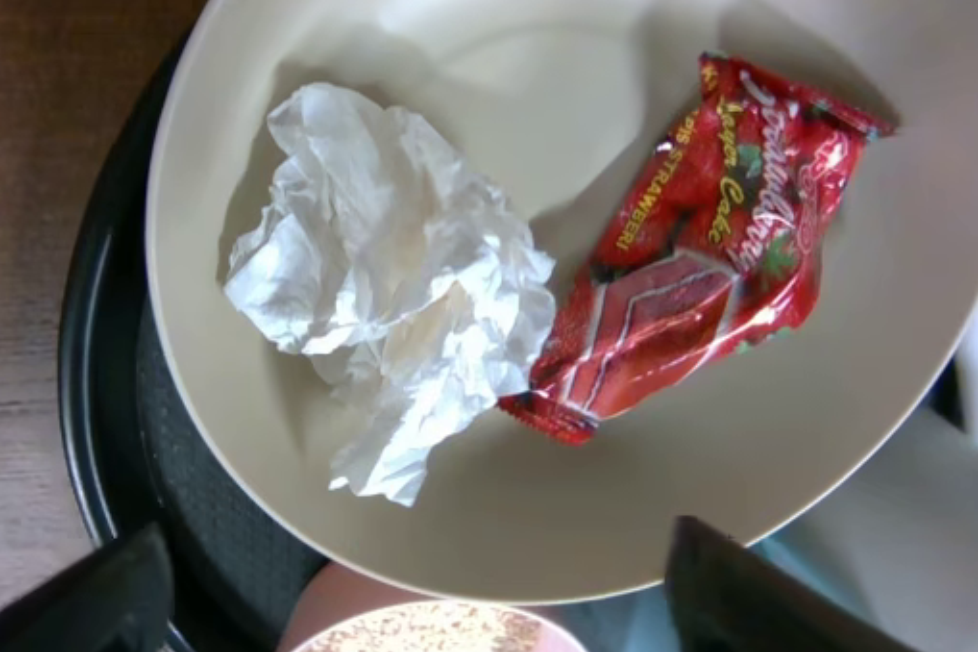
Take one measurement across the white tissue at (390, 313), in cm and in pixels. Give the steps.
Physical size: about 7.5 cm
Edges: (271, 194), (486, 409)
Apparent size = sqrt((486 - 271)^2 + (409 - 194)^2) = 304 px
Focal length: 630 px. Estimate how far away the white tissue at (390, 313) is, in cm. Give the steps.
Depth = focal length * physical size / apparent size = 630 * 7.5 / 304 = 15.5 cm
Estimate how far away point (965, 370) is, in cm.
21.9
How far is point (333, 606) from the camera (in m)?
0.198
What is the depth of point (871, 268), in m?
0.172
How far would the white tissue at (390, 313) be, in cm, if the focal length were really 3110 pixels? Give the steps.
Depth = focal length * physical size / apparent size = 3110 * 7.5 / 304 = 76.7 cm
